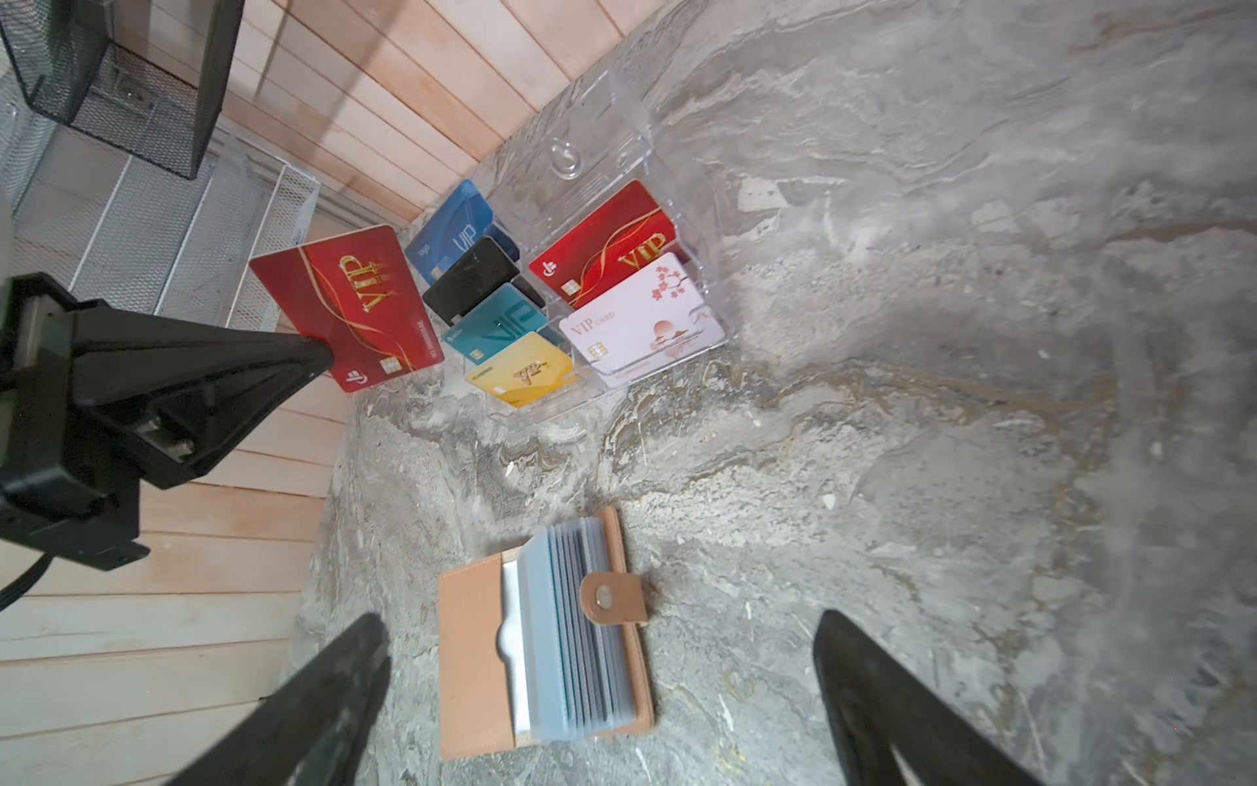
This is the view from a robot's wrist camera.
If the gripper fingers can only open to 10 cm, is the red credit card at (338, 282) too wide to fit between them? no
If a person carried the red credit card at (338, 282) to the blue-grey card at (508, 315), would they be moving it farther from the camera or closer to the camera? farther
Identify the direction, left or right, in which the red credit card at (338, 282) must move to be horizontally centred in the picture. right
